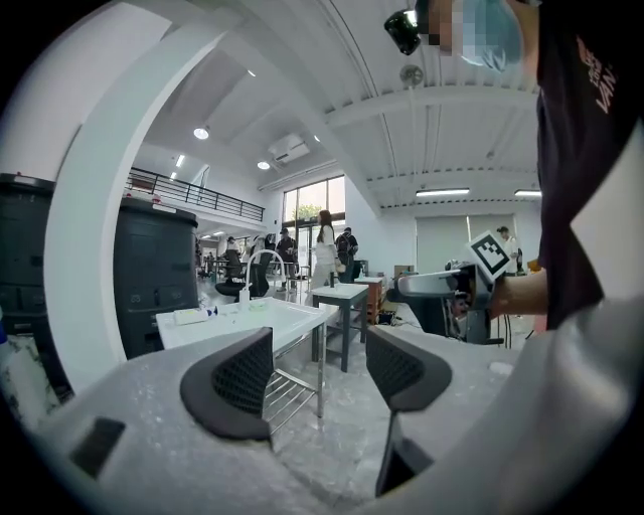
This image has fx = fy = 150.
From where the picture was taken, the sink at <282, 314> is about 34.3 inches away.
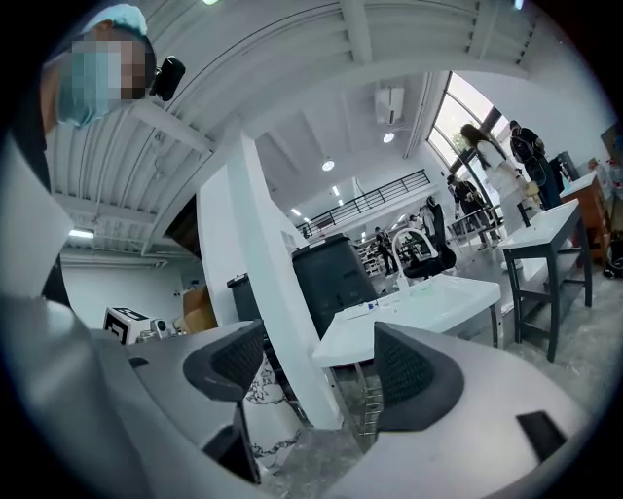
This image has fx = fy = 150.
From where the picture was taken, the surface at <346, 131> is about 180.1 inches away.
